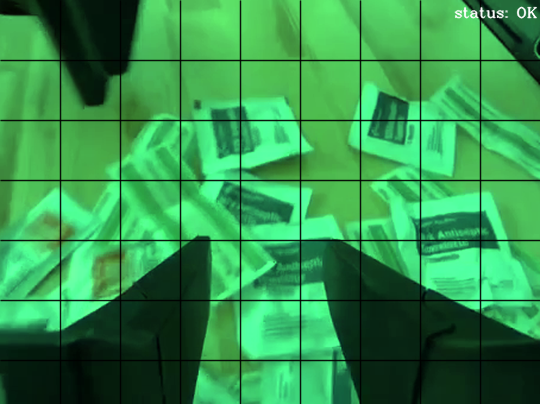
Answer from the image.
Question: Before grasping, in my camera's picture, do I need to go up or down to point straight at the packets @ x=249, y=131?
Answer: up

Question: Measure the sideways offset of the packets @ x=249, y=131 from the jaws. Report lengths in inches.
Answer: 0.2 to the left

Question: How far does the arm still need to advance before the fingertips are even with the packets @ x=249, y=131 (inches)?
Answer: 4.4

